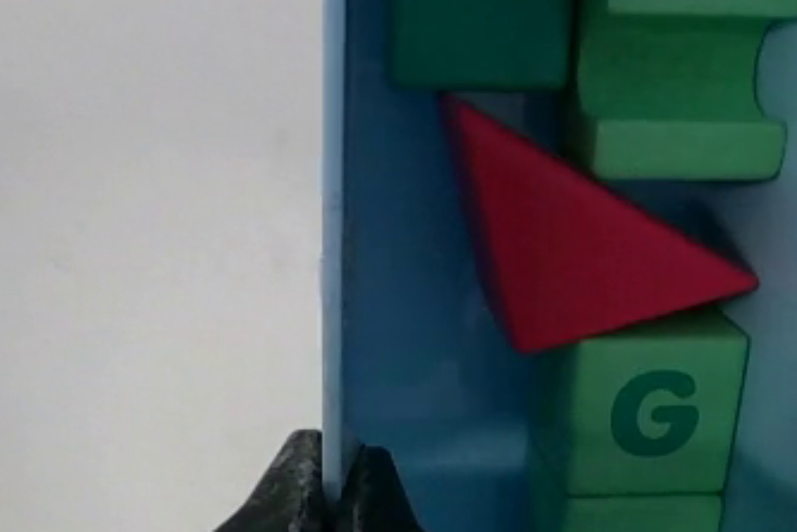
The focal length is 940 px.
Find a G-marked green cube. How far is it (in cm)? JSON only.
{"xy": [635, 418], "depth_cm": 15.6}
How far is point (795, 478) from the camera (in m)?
0.140
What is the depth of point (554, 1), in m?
0.144
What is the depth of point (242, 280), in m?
0.317
